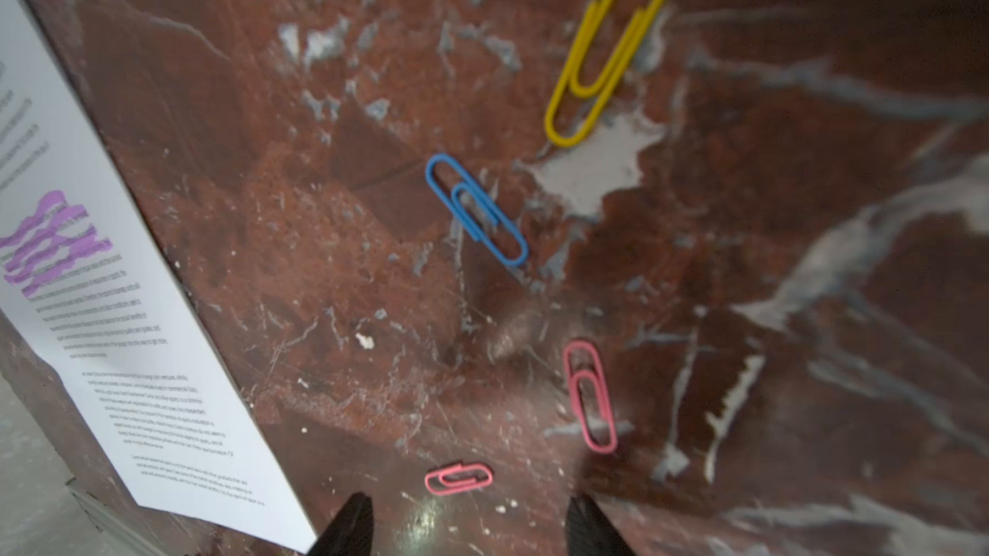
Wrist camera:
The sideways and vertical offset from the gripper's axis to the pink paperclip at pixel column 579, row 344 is 2 cm right and 4 cm up.
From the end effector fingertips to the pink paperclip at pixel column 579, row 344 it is 5 cm.
